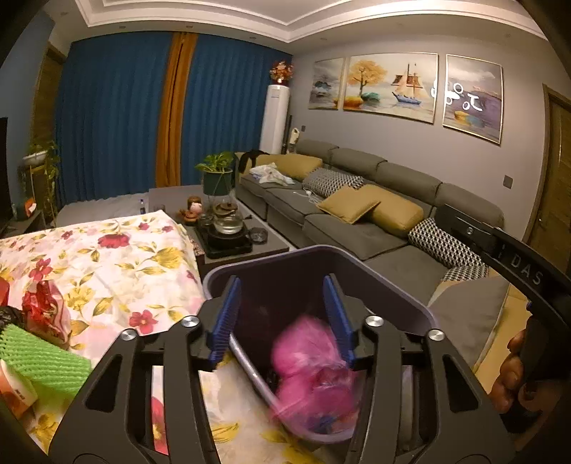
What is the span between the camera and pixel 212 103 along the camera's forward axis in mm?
2638

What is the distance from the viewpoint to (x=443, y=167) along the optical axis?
1.50 m

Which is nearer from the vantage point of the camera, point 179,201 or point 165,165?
point 179,201

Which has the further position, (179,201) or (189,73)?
(189,73)

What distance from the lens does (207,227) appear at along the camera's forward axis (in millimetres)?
1045

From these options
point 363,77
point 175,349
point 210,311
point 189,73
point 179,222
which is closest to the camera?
point 175,349

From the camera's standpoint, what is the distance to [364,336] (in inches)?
2.82

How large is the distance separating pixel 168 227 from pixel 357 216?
1400 mm

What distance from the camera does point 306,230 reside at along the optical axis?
1.64 m

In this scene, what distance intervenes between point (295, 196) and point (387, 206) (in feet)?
2.73

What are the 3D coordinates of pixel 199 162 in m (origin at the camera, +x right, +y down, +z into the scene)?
(-1.215, -0.953, 2.912)

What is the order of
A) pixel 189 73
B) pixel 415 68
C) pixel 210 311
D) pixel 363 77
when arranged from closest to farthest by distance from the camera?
pixel 210 311, pixel 415 68, pixel 363 77, pixel 189 73

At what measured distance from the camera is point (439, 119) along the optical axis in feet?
4.67

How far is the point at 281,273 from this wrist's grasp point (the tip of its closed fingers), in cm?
17.6

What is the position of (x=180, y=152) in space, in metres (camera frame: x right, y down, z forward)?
(-1.441, -1.052, 2.699)

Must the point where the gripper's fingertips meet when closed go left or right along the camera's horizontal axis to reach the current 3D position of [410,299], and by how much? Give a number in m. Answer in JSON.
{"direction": "right", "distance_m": 0.173}

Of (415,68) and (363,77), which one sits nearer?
(415,68)

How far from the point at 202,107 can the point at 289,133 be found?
56.34 inches

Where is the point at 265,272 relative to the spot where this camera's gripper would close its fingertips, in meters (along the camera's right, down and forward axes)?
(-0.023, 0.025, 0.155)

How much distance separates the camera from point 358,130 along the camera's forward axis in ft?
7.32

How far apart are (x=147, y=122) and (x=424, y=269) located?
10.959 ft

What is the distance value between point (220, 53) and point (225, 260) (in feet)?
10.12

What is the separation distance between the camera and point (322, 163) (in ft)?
8.20

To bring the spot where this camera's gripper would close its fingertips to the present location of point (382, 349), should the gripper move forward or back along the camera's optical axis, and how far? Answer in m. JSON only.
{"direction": "back", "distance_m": 0.071}

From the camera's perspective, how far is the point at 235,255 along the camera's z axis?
97.5cm

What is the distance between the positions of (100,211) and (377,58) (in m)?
3.69

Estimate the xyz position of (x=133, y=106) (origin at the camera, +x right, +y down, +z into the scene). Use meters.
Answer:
(-1.972, -1.594, 2.022)
